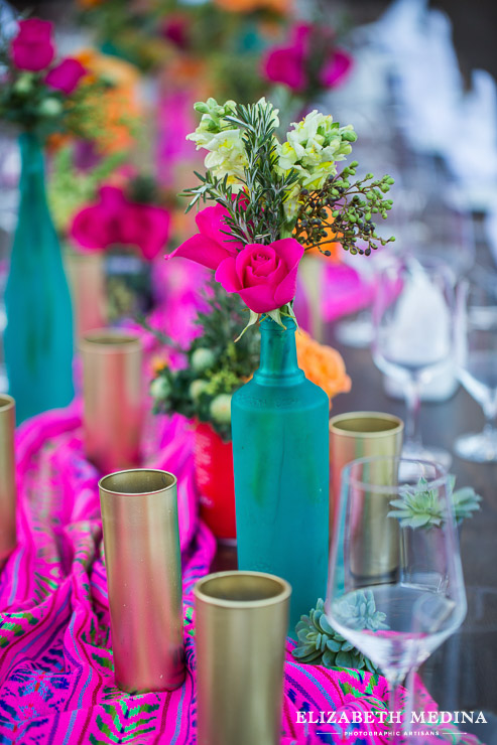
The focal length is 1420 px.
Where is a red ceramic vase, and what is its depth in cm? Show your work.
Pixel: (215, 480)
Edges: (206, 423), (224, 539)
Size in pixels = √((224 − 206)² + (539 − 423)²) = 117 px
Physical size ≈ 11.8 cm
Distance from the camera = focal length × physical size / size in pixels = 1420 × 11.8 / 117 = 143.2 cm
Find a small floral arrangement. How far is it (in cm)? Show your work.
Pixel: (276, 201)
Edges: (252, 324), (292, 125)
Size in pixels = √((292 − 252)² + (324 − 125)²) = 203 px
Physical size ≈ 16.3 cm
Distance from the camera = focal length × physical size / size in pixels = 1420 × 16.3 / 203 = 114.0 cm
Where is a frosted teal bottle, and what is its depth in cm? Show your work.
Pixel: (283, 470)
Edges: (268, 319), (292, 630)
Size in pixels = √((292 − 268)² + (630 − 319)²) = 312 px
Physical size ≈ 25.9 cm
Distance from the camera = focal length × physical size / size in pixels = 1420 × 25.9 / 312 = 117.9 cm
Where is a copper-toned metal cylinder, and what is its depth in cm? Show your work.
Pixel: (143, 578)
Edges: (137, 469), (151, 689)
Size in pixels = √((151 − 137)² + (689 − 469)²) = 220 px
Physical size ≈ 17.5 cm
Distance from the camera = focal length × physical size / size in pixels = 1420 × 17.5 / 220 = 113.0 cm
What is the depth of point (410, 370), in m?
1.629
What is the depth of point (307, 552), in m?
1.178
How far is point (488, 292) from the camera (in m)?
1.655
